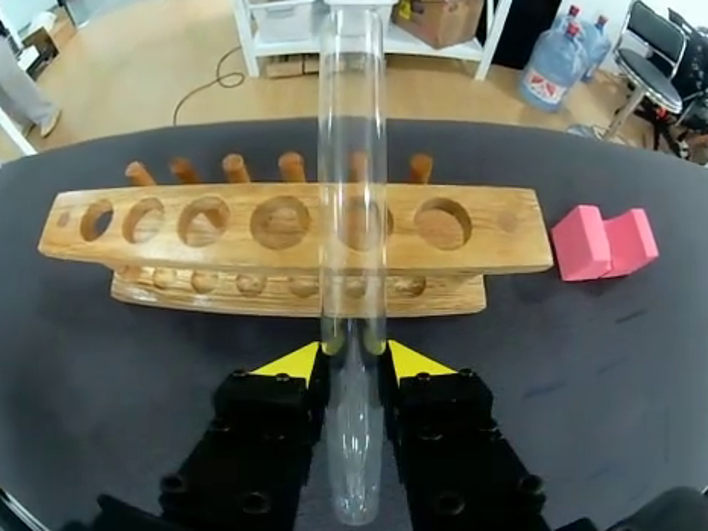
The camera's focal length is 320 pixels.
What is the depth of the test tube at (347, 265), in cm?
9.7
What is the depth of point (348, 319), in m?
0.095
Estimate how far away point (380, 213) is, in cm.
9.8
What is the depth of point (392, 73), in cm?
141.6
